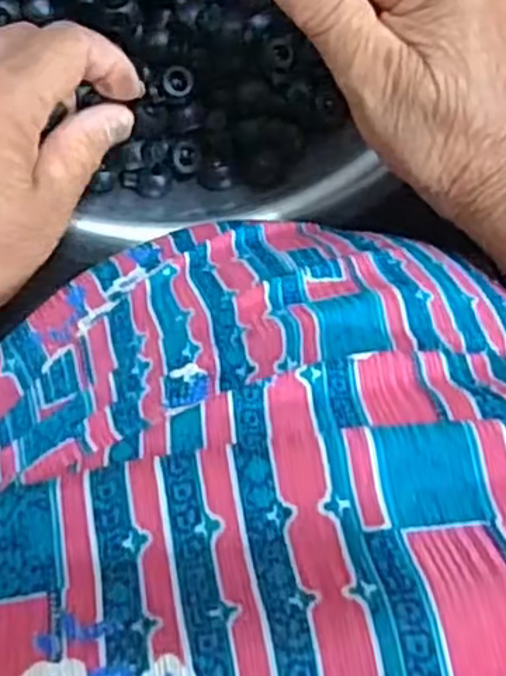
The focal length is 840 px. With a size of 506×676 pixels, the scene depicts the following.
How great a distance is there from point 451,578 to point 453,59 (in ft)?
0.53

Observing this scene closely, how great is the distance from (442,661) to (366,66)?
0.583 ft

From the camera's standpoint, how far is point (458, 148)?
28.5cm

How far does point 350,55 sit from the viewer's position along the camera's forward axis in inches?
10.70

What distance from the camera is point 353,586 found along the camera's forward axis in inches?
7.24

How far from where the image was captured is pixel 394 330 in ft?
0.88

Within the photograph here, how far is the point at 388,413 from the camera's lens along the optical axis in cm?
21.9

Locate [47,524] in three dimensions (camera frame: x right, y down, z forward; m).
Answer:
(-0.048, 0.042, 0.197)

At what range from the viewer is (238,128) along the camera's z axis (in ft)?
1.24

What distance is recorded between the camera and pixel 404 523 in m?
0.20

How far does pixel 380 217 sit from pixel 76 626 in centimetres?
24.8

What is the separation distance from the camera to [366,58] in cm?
27.1

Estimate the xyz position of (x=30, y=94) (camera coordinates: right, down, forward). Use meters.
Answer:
(-0.077, -0.084, 0.274)

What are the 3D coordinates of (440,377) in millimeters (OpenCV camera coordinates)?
(48, 9, 234)

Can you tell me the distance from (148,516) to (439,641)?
0.213 feet

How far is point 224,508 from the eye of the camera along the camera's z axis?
199 millimetres

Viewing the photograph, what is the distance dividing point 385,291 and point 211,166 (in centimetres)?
14.1

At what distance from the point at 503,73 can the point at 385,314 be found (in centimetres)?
9.0
